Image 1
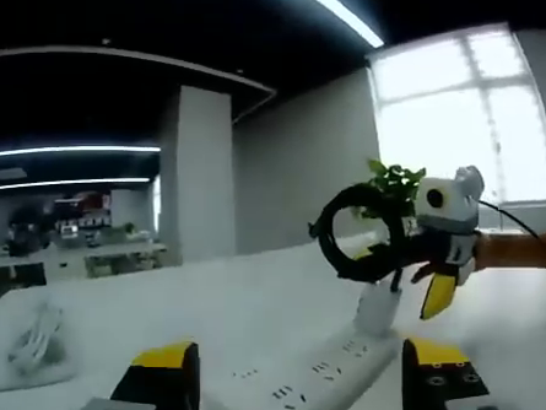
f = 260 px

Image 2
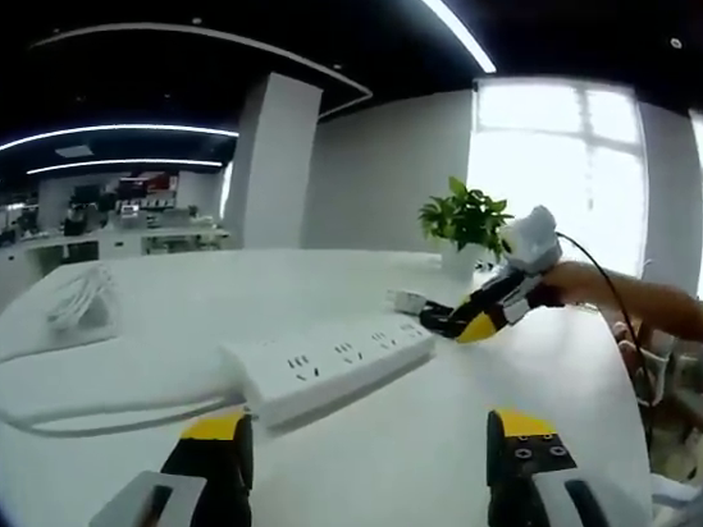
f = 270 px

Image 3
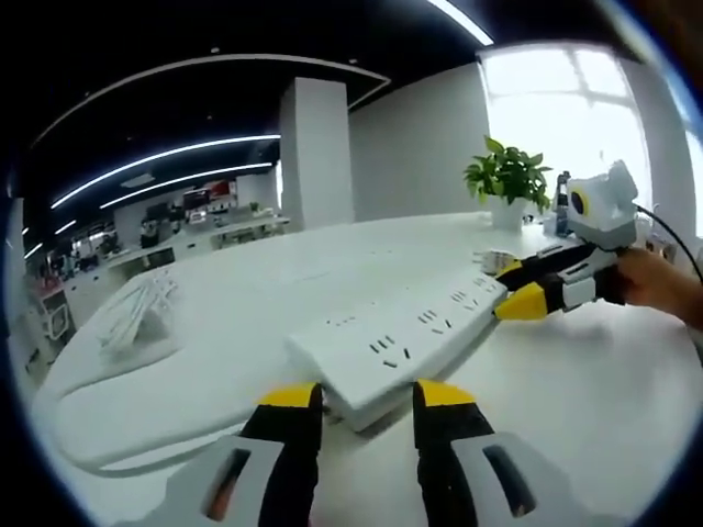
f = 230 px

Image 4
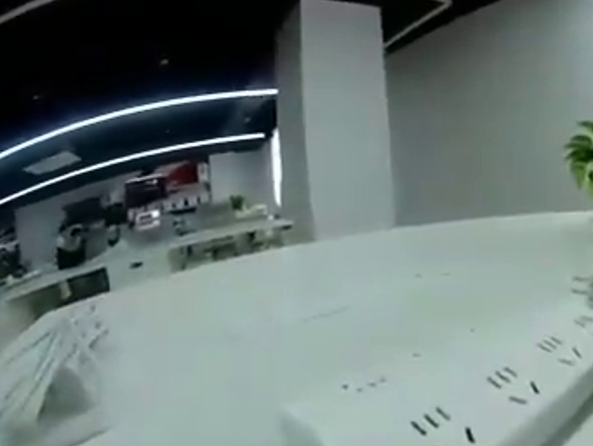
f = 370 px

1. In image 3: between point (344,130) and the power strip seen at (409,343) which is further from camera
Point (344,130).
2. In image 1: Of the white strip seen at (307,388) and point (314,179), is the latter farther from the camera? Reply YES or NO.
YES.
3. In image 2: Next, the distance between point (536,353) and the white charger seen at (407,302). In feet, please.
About 0.7 ft.
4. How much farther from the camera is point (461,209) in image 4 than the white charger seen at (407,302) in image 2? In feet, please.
8.1 ft.
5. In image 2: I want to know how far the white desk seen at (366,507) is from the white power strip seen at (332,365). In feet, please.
About 0.4 ft.
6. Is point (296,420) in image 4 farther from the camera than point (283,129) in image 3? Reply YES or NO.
NO.
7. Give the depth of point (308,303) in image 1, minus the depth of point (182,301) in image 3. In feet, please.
0.5 ft.
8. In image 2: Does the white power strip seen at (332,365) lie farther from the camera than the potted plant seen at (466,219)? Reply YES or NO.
NO.
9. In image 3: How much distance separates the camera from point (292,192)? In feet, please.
About 9.5 ft.
